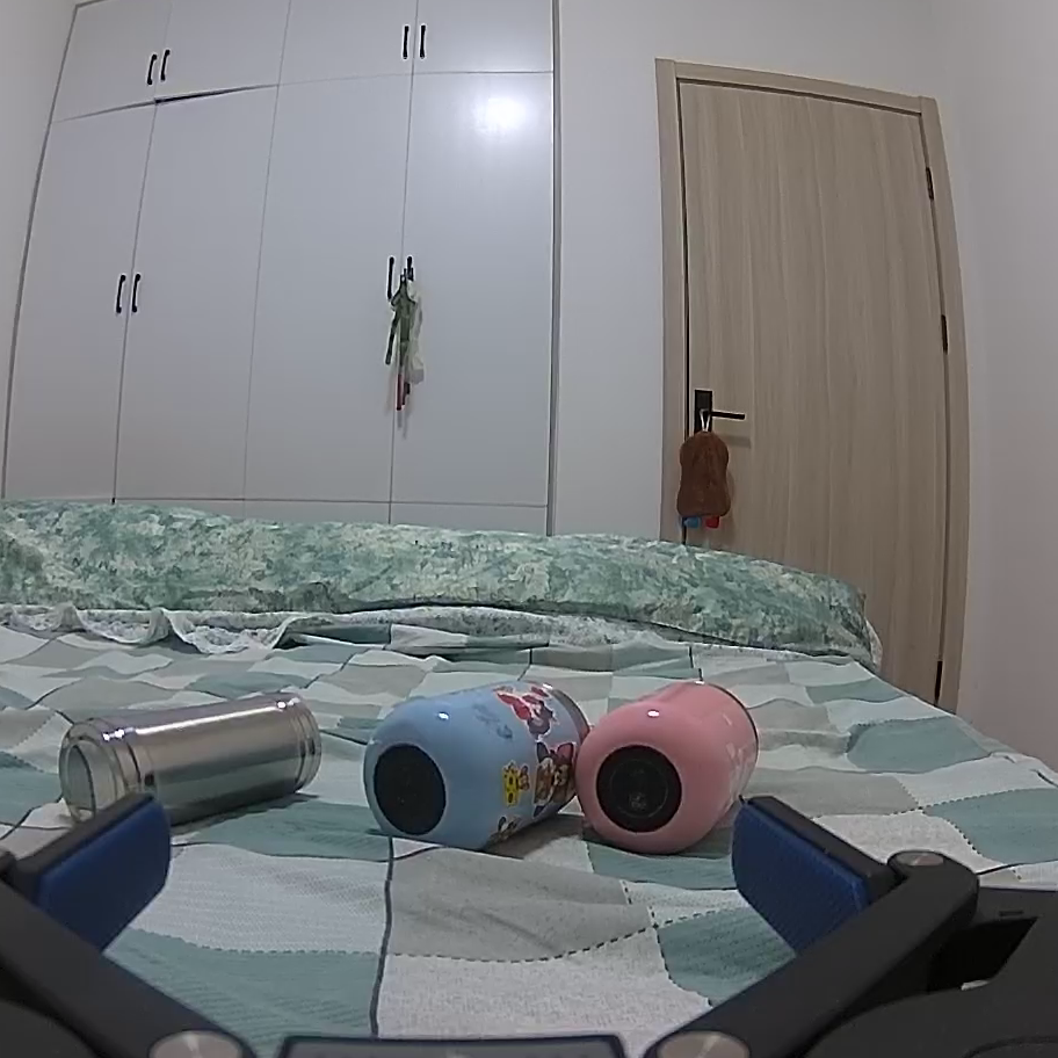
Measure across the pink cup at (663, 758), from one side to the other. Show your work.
True span ≈ 7.9 cm
Opposite edges: (639, 699), (698, 840)
Apparent span = √((698 - 639)² + (840 - 699)²) = 153 px
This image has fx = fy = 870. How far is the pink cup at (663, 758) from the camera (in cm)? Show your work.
Depth = focal length × true span / apparent span = 870 × 7.9 / 153 = 44.9 cm
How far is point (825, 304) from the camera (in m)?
2.231
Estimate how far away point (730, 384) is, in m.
2.271
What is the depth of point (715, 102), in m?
2.222
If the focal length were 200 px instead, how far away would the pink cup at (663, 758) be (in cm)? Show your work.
Depth = focal length × true span / apparent span = 200 × 7.9 / 153 = 10.3 cm
